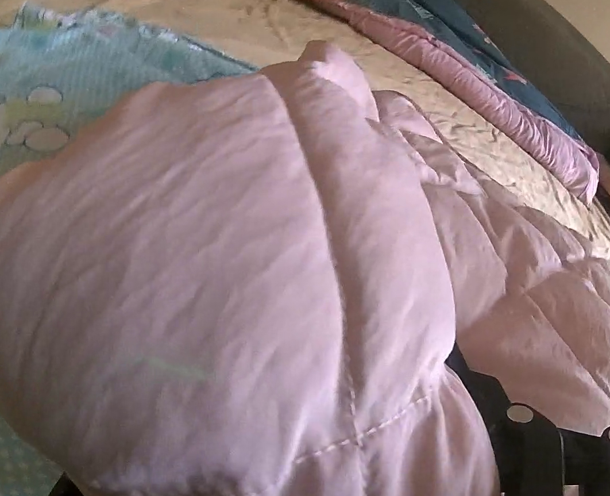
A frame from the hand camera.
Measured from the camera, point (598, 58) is 1.165 metres away.
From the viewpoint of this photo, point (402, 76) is 0.694 metres away.
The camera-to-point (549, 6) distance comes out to 1.169 metres.
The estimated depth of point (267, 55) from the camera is 0.434 metres.
